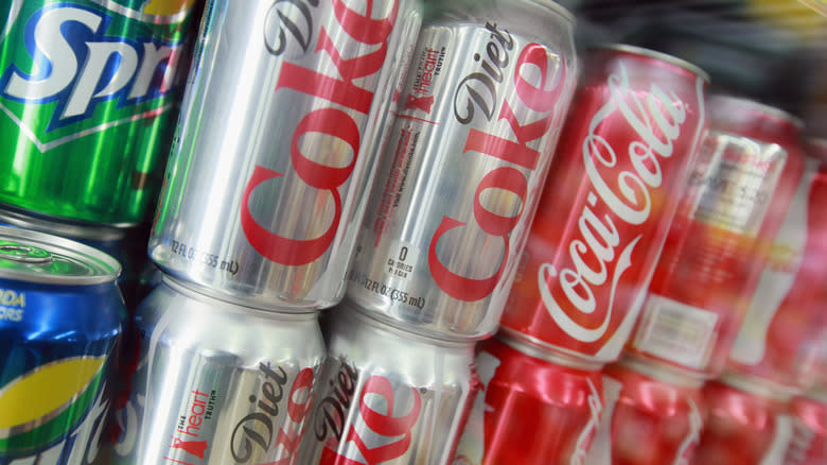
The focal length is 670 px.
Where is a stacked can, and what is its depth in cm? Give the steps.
Position in the image: (719, 238)
Edges: (672, 365), (766, 106)
Span in pixels = sqrt((766 - 672)^2 + (365 - 106)^2) = 276 px
Real span: about 12.1 cm
Distance = focal length * real span / span in pixels = 670 * 12.1 / 276 = 29.4 cm
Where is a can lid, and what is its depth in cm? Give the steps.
Position in the image: (655, 56)
Edges: (596, 45), (708, 74)
Span in pixels = sqrt((708 - 596)^2 + (74 - 45)^2) = 116 px
Real span: about 4.7 cm
Distance = focal length * real span / span in pixels = 670 * 4.7 / 116 = 27.1 cm
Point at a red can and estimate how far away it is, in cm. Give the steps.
Position in the image: (608, 203)
Edges: (557, 349), (658, 54)
Span in pixels = sqrt((658 - 557)^2 + (349 - 54)^2) = 312 px
Real span: about 12.6 cm
Distance = focal length * real span / span in pixels = 670 * 12.6 / 312 = 27.1 cm
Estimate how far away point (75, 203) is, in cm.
22.2
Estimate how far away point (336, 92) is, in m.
0.212
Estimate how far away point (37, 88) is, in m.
0.212
